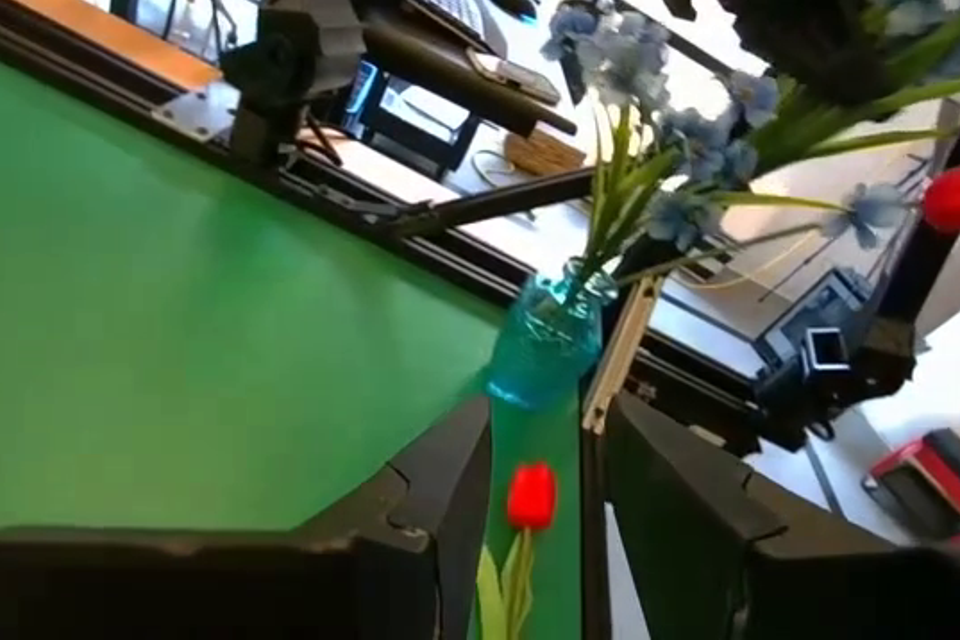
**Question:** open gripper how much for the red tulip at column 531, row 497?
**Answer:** Roughly 3.1 centimetres.

